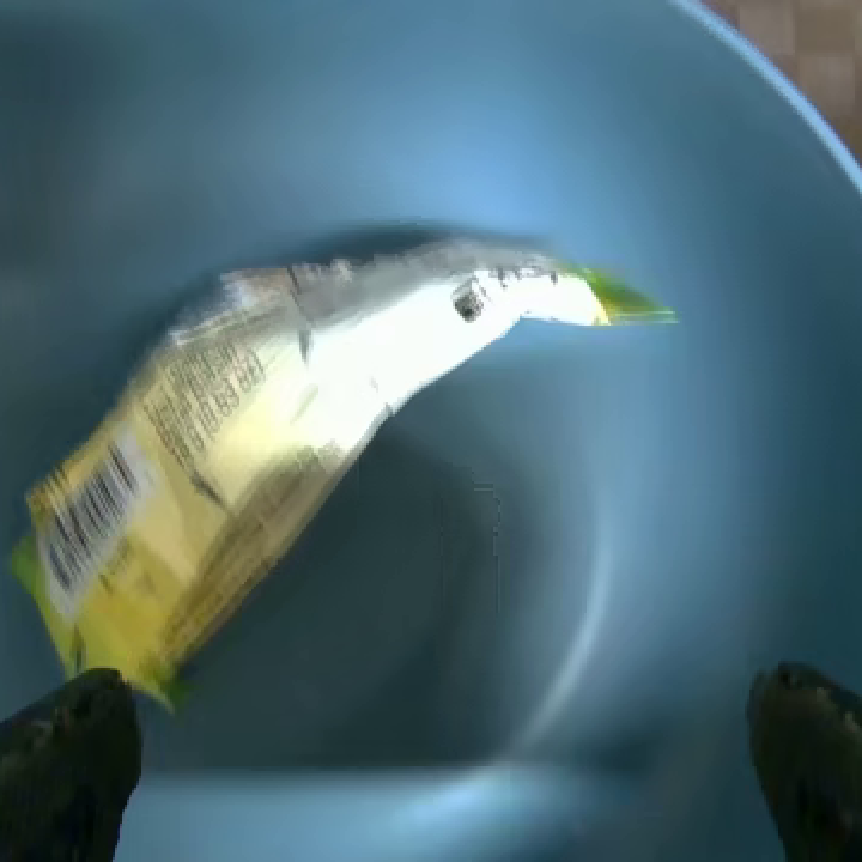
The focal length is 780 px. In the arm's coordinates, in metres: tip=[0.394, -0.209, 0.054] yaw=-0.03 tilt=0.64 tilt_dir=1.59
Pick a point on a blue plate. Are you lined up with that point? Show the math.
Blue plate: at (791, 599)
Where the gripper would land if it went straight down: (443, 658)
Gap right in the image ≈ 0.057 m
Gap up in the image ≈ 0.012 m
Image right, in the arm's axes = (cos(yaw), sin(yaw)) = (cos(-0.03), sin(-0.03)) = (1.000, -0.030)
Image up, in the arm's axes = (-sin(yaw), cos(yaw)) = (0.030, 1.000)
Move = gap right × image right + gap up × image up = 0.057 × (1.000, -0.030) + 0.012 × (0.030, 1.000) = (0.057, 0.010) m
New position = tip + move = (0.394, -0.209) + (0.057, 0.010) = (0.451, -0.199) m
Distance to move = √(0.057² + 0.010²) = 0.058 m
Lined up (within 0.02 m)? 0.058 ≥ 0.02, so no
